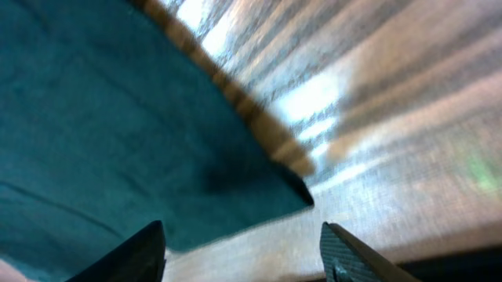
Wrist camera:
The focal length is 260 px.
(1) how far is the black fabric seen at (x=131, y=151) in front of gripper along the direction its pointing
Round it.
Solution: About 0.03 meters, forward only.
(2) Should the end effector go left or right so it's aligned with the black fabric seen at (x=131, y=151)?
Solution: Looks like left.
